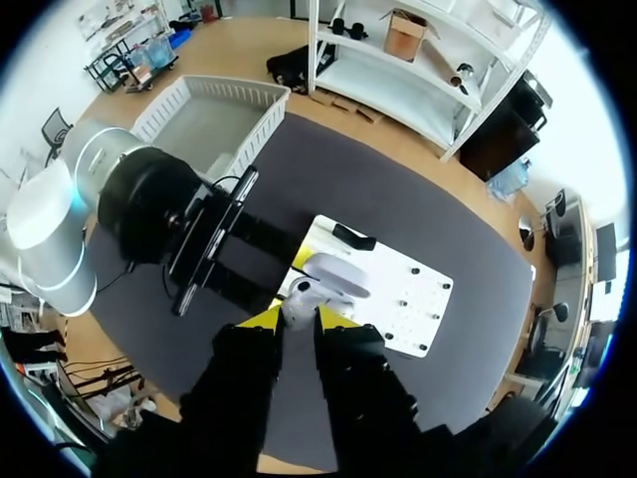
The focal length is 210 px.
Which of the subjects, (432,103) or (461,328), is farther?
(432,103)

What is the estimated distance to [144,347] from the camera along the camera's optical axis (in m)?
0.281

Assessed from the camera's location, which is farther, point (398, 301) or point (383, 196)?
point (383, 196)

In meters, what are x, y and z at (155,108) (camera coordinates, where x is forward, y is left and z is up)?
(0.354, 0.373, 0.309)

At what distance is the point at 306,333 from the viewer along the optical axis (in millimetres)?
310

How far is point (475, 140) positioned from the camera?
1092mm

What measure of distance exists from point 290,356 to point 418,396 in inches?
10.99

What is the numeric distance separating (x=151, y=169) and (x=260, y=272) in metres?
0.268

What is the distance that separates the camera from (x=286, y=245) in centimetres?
15.0

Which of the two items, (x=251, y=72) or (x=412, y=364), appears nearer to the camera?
(x=412, y=364)

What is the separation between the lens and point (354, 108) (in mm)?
1308

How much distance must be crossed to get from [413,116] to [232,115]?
132.3cm

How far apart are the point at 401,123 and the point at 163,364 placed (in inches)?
71.42

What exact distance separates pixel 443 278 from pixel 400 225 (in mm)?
134

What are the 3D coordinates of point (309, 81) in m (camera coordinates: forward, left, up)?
(1.259, -0.023, 1.112)

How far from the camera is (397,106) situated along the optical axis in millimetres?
1198

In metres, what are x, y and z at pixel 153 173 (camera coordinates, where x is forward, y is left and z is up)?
(0.083, 0.077, 0.030)

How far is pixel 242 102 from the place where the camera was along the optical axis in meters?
0.413

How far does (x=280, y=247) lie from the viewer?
0.492ft

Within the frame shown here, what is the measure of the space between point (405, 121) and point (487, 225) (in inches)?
44.42

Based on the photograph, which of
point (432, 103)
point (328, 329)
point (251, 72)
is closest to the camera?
point (328, 329)

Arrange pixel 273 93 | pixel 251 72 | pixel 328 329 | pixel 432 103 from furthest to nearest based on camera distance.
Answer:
pixel 251 72 → pixel 432 103 → pixel 273 93 → pixel 328 329

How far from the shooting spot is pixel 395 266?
1.092ft
